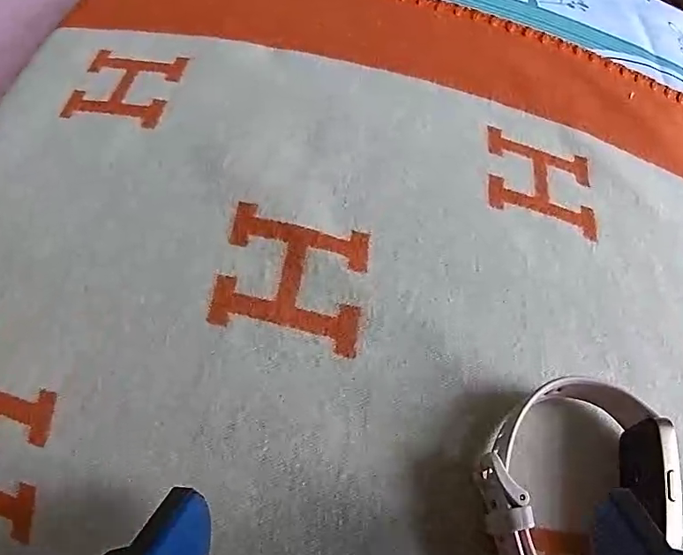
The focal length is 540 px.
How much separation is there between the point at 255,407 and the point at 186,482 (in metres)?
0.029

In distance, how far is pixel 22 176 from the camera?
0.179 m

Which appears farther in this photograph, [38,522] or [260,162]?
[260,162]

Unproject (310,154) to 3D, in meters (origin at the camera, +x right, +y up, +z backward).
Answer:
(-0.012, 0.045, -0.194)

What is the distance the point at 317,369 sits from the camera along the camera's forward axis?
0.154 m

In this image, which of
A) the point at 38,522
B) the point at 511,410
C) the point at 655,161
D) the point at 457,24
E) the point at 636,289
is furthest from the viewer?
the point at 457,24

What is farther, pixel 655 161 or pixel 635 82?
pixel 635 82

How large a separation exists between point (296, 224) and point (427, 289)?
4.7 centimetres

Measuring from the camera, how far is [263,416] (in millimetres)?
146

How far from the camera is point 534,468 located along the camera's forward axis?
145 millimetres

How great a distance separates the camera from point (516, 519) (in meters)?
0.121

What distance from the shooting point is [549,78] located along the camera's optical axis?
239 millimetres

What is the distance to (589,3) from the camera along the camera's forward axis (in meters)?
0.297

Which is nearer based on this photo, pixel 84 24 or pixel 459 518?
pixel 459 518

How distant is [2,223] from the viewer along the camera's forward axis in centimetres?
16.9

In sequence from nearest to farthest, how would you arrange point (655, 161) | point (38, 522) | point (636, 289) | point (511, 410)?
point (38, 522) → point (511, 410) → point (636, 289) → point (655, 161)

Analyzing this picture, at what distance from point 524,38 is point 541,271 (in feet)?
0.484

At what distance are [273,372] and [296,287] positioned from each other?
0.029m

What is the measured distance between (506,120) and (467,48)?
0.051 m

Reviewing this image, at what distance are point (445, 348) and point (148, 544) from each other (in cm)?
10.5

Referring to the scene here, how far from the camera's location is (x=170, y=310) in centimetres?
15.9

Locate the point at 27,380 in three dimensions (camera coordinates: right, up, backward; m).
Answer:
(-0.096, -0.028, -0.143)

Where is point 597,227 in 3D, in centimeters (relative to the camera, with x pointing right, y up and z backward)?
(9.9, 2.2, -19.5)
